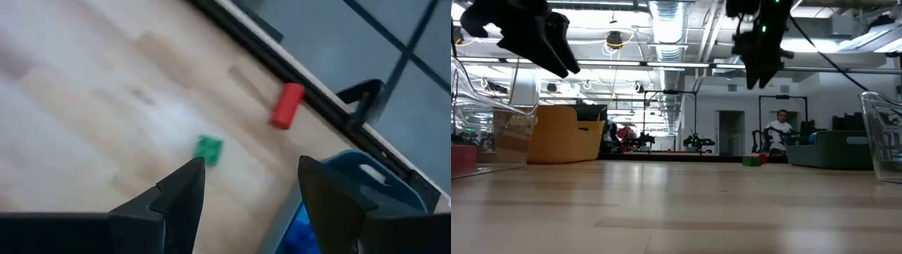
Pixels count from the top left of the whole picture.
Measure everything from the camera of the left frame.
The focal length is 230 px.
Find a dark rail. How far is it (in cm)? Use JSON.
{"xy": [310, 92], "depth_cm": 33.1}
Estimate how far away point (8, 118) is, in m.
0.249
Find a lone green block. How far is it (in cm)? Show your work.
Pixel: (209, 149)
Edge pixels: (195, 146), (221, 154)
Size in the image = sqrt((221 - 195)^2 + (154 - 146)^2) = 27 px
Real size: about 3.3 cm
Distance from the camera = focal length * real size / size in the image = 230 * 3.3 / 27 = 28.1 cm
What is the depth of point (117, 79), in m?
0.284
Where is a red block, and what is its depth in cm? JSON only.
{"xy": [287, 106], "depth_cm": 31.0}
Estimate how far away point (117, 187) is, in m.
0.266
